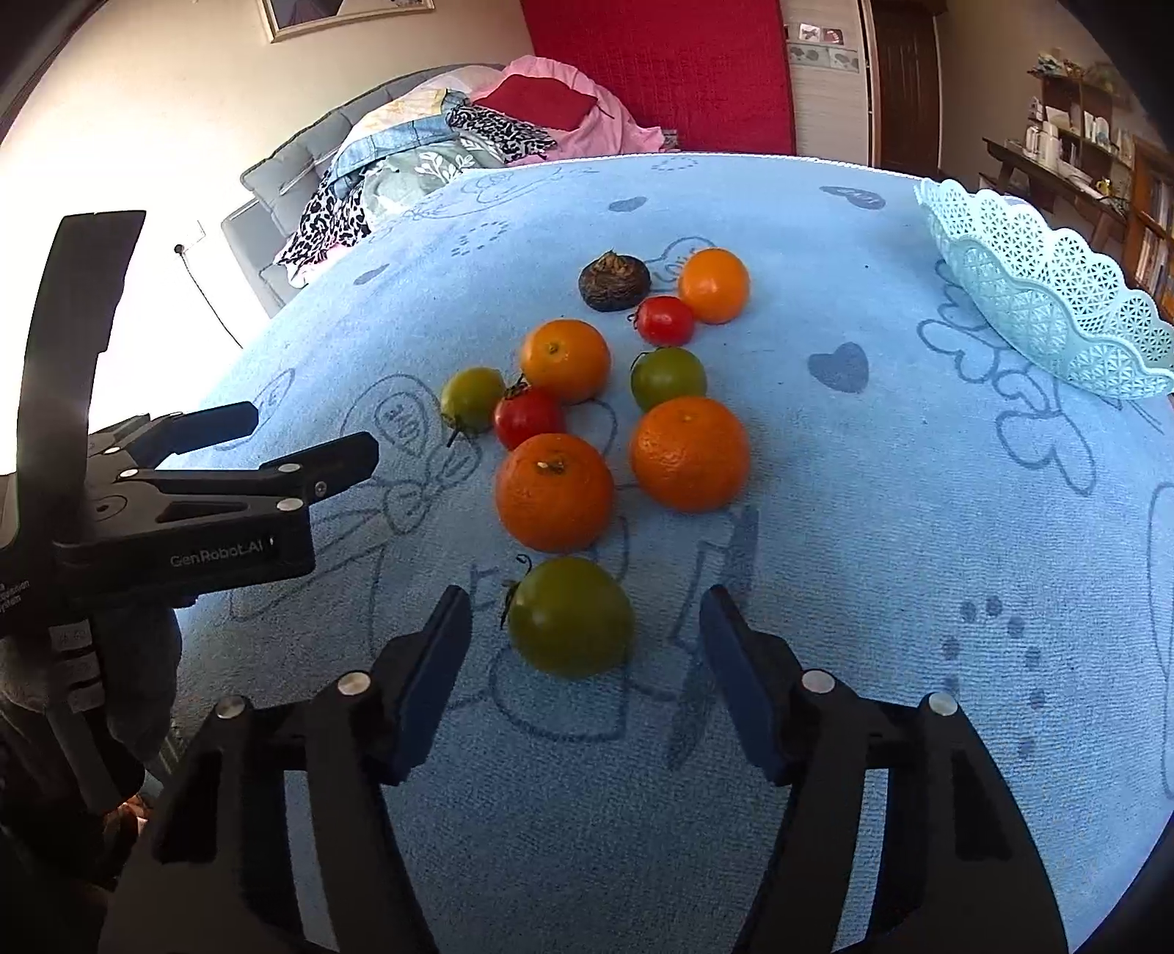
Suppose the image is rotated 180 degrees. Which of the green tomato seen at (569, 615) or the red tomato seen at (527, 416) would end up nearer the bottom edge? the red tomato
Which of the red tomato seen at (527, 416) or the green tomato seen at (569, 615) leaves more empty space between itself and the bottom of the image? the red tomato
